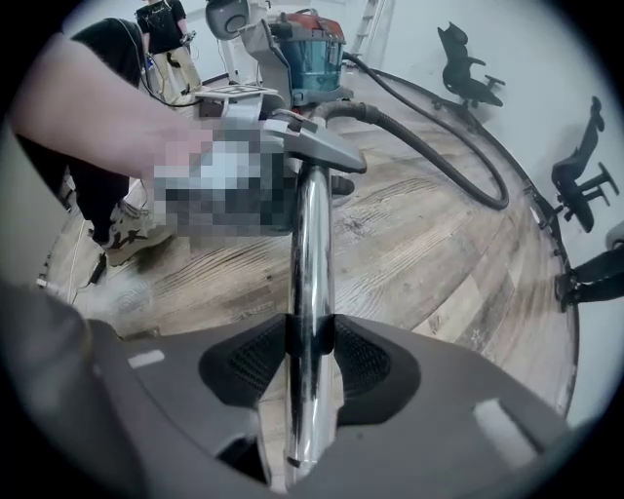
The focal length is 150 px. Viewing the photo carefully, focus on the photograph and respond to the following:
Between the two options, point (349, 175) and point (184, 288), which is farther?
point (349, 175)

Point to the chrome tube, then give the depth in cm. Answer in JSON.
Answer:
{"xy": [309, 252], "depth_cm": 10.4}

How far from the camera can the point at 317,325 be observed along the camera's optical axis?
0.296 feet

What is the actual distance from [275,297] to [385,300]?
206 mm

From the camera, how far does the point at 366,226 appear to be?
314 mm

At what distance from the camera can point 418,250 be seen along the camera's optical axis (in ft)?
0.959

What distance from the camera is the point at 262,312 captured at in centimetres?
24.1

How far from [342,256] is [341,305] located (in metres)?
0.093

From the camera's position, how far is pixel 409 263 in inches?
11.06

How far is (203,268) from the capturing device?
0.879ft

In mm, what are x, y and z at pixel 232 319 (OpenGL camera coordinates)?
(-142, -135, -234)

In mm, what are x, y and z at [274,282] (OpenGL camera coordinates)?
(-67, -68, -263)

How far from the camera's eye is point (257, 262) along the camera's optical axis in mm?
277

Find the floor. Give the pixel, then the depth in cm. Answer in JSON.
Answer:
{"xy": [439, 252], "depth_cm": 29.0}

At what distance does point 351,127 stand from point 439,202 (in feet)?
1.426

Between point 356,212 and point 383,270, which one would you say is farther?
point 356,212

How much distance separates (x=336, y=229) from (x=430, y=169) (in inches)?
18.15

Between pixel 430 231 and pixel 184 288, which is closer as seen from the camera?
pixel 184 288

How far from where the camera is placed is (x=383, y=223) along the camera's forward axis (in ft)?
1.043
